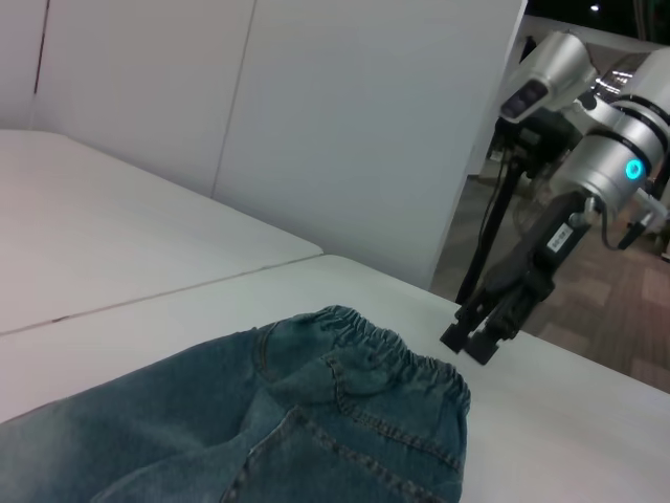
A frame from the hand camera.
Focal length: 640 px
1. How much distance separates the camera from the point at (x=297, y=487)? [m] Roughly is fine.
0.36 metres
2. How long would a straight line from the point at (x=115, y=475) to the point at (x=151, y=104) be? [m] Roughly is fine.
0.84 metres
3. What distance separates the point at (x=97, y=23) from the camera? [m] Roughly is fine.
1.09 metres
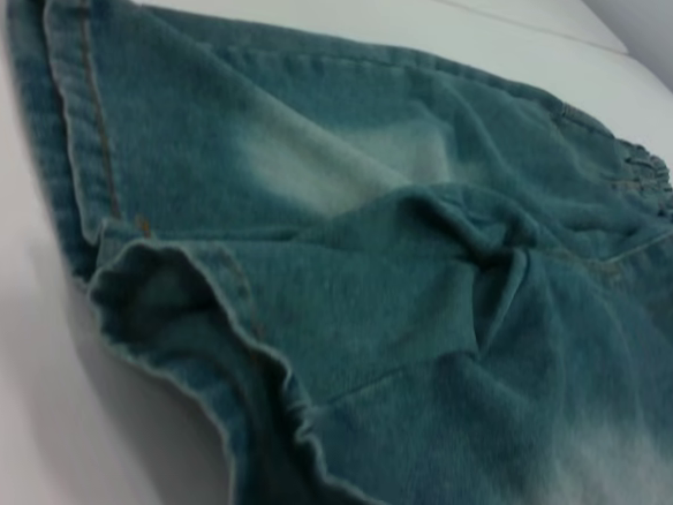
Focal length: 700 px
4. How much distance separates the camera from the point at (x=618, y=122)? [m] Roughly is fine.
0.67 metres
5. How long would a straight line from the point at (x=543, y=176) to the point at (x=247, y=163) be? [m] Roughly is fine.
0.23 metres
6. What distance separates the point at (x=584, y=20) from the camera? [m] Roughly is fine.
0.90 metres
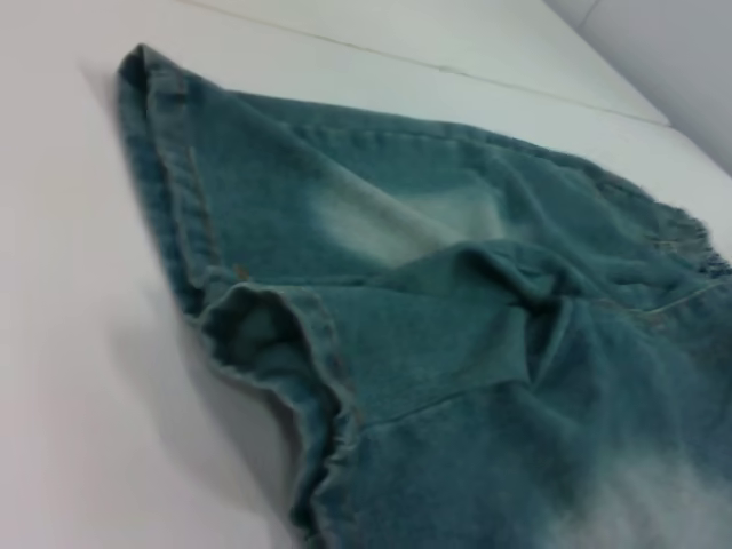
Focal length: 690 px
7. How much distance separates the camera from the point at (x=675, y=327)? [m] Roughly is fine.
0.45 metres
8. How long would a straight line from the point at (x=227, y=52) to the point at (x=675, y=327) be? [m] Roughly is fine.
0.34 metres
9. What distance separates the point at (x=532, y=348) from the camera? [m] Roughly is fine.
0.34 metres
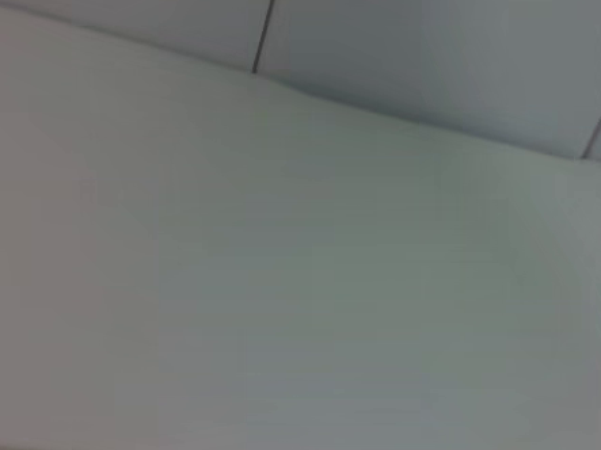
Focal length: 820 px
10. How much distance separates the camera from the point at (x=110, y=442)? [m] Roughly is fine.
0.33 metres
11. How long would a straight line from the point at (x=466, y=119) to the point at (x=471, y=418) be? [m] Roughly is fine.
0.57 metres
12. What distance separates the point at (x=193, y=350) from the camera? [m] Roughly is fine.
0.40 metres
